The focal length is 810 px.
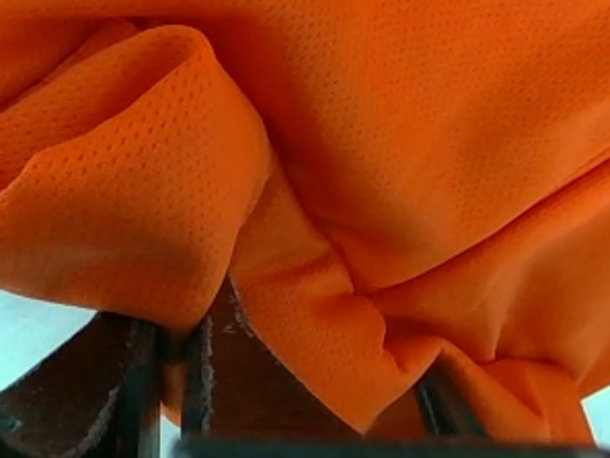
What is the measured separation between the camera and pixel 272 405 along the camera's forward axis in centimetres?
8.4

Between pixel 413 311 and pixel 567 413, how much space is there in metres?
0.08

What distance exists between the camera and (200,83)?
0.12 meters

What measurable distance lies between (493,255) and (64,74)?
10.8 centimetres

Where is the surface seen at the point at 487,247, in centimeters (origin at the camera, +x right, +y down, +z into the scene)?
(4.0, 0.4, 18.4)

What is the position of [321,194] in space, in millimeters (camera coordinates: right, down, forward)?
(3, -7, 153)

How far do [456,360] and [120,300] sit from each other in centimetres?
10.9

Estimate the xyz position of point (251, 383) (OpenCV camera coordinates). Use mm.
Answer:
(-6, 17, 89)

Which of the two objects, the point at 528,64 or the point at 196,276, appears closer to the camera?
the point at 196,276

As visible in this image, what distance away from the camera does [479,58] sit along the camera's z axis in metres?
0.15

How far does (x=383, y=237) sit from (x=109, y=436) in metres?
0.10

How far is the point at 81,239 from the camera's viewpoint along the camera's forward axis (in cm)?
11.3

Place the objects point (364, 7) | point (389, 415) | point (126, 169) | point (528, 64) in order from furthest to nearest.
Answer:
1. point (389, 415)
2. point (528, 64)
3. point (364, 7)
4. point (126, 169)

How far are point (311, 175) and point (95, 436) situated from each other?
0.284ft

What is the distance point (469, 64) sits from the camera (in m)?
0.15

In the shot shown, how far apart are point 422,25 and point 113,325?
7.3cm

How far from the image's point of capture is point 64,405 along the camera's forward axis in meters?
0.08

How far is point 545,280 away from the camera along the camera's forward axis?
210 millimetres

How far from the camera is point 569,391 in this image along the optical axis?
251mm

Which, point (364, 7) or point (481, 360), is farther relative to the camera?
point (481, 360)

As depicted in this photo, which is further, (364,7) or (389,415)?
(389,415)

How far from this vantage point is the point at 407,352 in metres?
0.19

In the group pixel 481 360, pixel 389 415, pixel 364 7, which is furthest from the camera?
pixel 481 360
